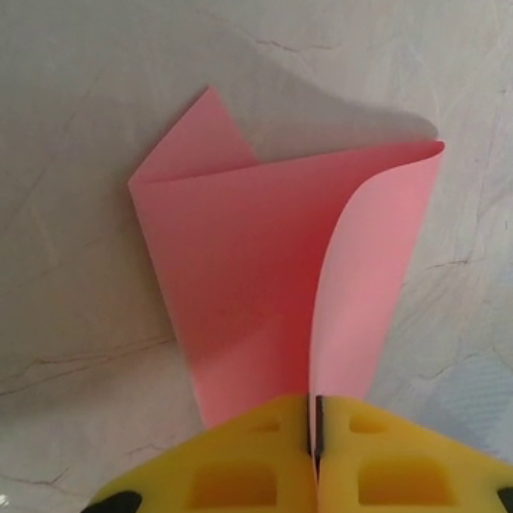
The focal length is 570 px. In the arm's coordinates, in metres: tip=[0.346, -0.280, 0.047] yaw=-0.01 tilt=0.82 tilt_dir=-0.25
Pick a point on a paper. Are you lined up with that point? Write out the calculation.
Paper: at (280, 258)
Going straight down, the gripper lands at: (224, 350)
Offset right in the picture: about 0.015 m
Offset up in the picture: about 0.014 m
Picture right, in the arm's axes = (cos(yaw), sin(yaw)) = (cos(-0.01), sin(-0.01)) = (1.000, -0.010)
Picture up, in the arm's axes = (-sin(yaw), cos(yaw)) = (0.010, 1.000)
Move = offset right * picture right + offset up * picture up = 0.015 * (1.000, -0.010) + 0.014 * (0.010, 1.000) = (0.015, 0.014) m
Target = tip + move = (0.346, -0.280) + (0.015, 0.014) = (0.361, -0.266) m
Distance to move = sqrt(0.015^2 + 0.014^2) = 0.021 m
Lined up (within 0.02 m)? 0.021 >= 0.02, so no
